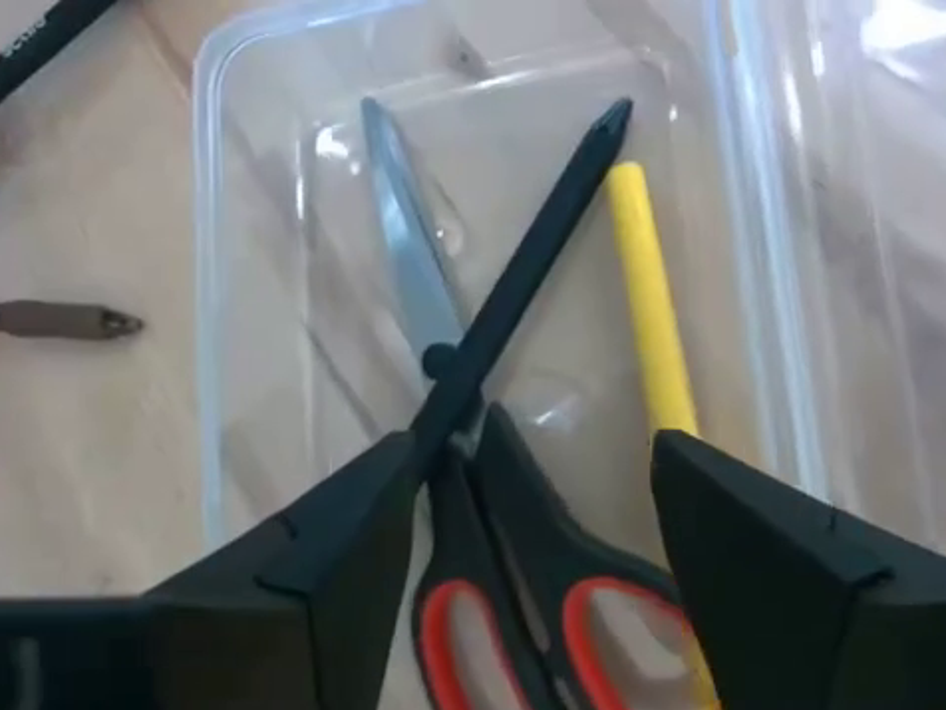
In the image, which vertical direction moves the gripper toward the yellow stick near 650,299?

Up.

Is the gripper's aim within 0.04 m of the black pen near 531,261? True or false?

True.

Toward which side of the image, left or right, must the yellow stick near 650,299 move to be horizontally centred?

Left.

